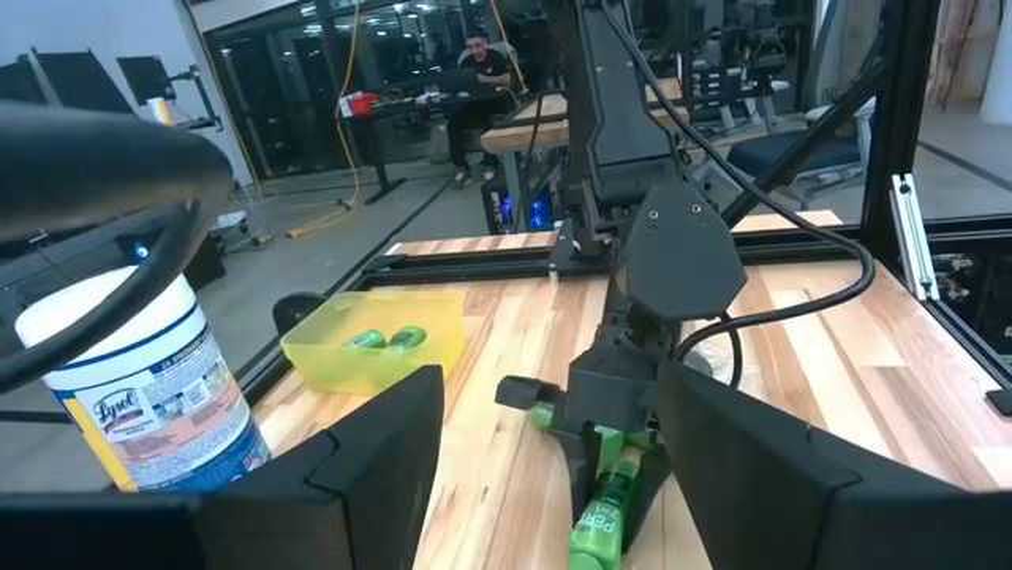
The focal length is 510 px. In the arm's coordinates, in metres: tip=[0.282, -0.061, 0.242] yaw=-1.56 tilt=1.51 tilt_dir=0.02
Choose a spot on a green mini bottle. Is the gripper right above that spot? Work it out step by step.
Green mini bottle: at (595, 537)
Spot straight below the gripper: below the image
Error right in the image ≈ 0.016 m
Error up in the image ≈ 0.144 m
Image right, in the arm's axes = (cos(yaw), sin(yaw)) = (cos(-1.56), sin(-1.56)) = (0.011, -1.000)
Image up, in the arm's axes = (-sin(yaw), cos(yaw)) = (1.000, 0.011)
Move = error right × image right + error up × image up = 0.016 × (0.011, -1.000) + 0.144 × (1.000, 0.011) = (0.144, -0.014) m
New position = tip + move = (0.282, -0.061) + (0.144, -0.014) = (0.426, -0.075) m
Length of the move = √(0.144² + (-0.014)²) = 0.145 m
Lined up (within 0.02 m)? 0.145 ≥ 0.02, so no
